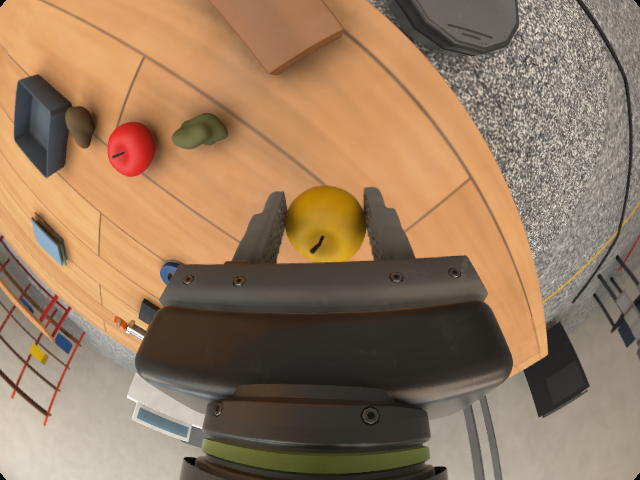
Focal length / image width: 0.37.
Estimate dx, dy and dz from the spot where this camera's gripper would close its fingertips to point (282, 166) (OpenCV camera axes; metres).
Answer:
(-0.042, -0.049, 0.074)

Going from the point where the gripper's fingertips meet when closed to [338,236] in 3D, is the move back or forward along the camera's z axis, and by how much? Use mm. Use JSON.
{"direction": "back", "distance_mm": 23}

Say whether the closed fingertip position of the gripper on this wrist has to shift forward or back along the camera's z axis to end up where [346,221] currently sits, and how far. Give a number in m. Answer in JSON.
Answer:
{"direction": "back", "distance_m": 0.028}

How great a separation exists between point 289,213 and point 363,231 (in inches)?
1.85

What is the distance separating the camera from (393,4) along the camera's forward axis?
0.557 meters

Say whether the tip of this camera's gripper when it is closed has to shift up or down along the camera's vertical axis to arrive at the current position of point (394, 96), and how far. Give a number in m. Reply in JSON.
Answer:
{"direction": "up", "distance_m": 0.108}

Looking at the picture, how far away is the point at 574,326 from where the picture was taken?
247.4 centimetres

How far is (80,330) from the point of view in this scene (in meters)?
3.162

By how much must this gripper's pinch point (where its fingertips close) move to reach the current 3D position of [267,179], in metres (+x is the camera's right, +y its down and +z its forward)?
(-0.059, -0.038, 0.084)

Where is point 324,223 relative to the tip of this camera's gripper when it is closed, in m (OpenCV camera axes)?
(-0.001, 0.017, -0.028)

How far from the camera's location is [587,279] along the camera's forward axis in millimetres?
1645

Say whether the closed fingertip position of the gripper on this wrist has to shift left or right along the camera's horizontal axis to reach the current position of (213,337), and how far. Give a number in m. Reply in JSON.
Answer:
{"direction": "left", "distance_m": 0.032}

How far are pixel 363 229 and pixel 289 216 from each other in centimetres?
4.6

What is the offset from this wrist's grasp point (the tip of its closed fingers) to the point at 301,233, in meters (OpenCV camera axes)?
(-0.014, 0.022, -0.019)

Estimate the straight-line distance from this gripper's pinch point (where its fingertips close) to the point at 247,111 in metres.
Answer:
0.128

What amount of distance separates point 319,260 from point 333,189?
47 millimetres

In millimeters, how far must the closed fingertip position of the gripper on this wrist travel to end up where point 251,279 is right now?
99

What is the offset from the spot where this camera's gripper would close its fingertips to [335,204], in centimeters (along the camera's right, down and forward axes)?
(0.6, 0.6, -2.8)

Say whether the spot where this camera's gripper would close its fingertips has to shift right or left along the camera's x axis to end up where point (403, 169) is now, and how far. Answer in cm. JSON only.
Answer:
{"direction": "right", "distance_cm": 8.5}

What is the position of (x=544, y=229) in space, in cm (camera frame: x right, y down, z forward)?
(173.2, -8.1, 125.9)
